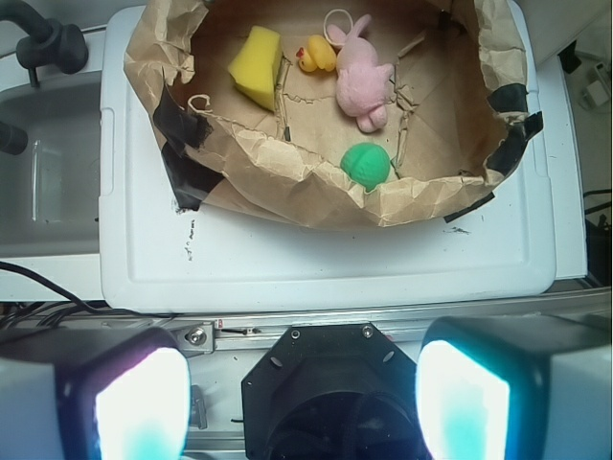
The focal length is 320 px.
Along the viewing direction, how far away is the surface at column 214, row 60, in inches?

11.2in

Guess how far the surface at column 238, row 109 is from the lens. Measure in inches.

11.1in

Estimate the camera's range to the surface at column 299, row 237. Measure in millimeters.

281mm

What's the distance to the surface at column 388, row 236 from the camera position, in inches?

11.0in

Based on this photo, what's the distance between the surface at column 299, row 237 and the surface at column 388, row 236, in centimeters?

7.9cm

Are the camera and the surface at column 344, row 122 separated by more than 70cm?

nope

